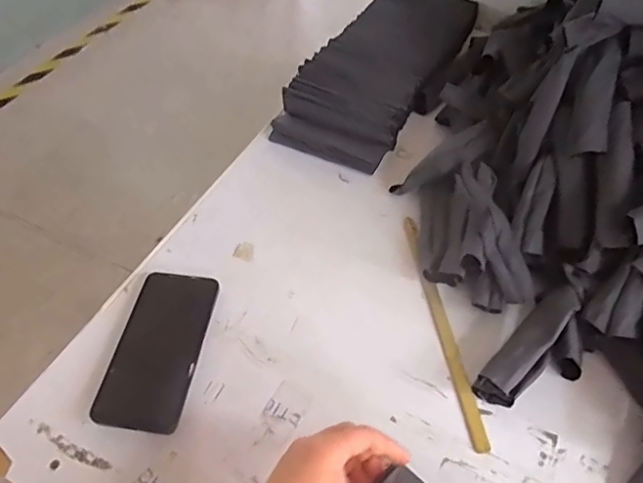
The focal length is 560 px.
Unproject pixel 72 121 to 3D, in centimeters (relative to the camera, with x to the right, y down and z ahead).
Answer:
(-89.7, -43.2, 200.3)

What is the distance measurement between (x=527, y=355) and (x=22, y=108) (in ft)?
6.82

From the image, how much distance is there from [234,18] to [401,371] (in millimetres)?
2123

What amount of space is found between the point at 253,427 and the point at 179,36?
6.833ft

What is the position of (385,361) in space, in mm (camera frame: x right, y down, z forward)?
(63, 117, 544)

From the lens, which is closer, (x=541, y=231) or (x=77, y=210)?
(x=541, y=231)

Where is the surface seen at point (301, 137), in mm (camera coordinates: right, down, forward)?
(-26, -136, 723)

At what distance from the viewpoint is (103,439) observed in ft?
1.61

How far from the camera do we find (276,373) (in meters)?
0.53

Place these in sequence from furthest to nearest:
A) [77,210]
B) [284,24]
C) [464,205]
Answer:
[284,24] > [77,210] > [464,205]

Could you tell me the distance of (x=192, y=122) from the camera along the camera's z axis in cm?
200.7

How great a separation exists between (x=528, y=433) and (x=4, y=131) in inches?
79.95

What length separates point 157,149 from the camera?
194.1 centimetres

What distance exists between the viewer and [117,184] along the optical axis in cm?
185.0

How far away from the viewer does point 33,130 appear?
195.7 cm

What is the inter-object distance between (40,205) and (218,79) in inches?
30.90

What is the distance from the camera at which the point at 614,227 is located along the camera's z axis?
524mm

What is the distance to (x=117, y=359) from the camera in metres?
0.53

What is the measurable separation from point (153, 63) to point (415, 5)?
61.42 inches

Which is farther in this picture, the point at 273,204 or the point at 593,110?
the point at 273,204

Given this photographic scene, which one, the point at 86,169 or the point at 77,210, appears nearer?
the point at 77,210

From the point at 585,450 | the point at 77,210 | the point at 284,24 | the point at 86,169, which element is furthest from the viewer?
the point at 284,24

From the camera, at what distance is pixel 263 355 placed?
1.784 ft
